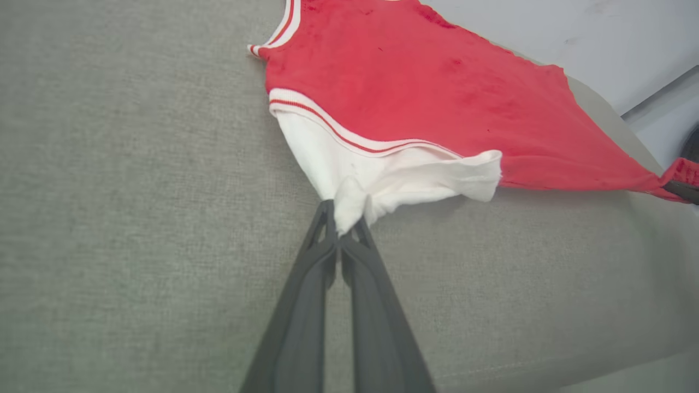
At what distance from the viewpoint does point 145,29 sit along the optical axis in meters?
0.189

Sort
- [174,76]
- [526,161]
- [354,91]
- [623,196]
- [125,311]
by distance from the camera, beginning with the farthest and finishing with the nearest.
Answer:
[623,196], [526,161], [354,91], [174,76], [125,311]

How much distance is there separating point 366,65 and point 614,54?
95.7 cm

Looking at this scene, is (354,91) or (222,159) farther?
(354,91)

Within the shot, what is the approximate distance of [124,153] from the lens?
0.145 meters

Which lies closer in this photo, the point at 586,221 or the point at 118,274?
the point at 118,274

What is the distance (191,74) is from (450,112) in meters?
0.216

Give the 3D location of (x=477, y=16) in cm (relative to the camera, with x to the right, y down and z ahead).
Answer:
(31.2, -41.9, 63.4)

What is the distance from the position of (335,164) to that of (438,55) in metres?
0.225

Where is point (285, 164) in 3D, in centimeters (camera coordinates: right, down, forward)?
(-4.2, -1.6, 17.7)

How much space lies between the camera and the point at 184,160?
15.5 cm

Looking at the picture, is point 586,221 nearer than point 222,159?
No

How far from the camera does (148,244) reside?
0.136 metres

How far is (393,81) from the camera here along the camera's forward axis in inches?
9.60

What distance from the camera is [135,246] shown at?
134mm

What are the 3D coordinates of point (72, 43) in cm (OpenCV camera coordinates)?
(-18.4, -9.6, 16.4)

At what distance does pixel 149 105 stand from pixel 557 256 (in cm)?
33.6

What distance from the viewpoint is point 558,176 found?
0.254m

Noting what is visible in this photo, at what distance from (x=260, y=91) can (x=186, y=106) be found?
0.050 m

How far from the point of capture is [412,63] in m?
0.272

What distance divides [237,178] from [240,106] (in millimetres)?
55

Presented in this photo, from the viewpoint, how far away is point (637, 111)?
3.147ft

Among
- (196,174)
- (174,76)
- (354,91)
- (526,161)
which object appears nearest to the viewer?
(196,174)
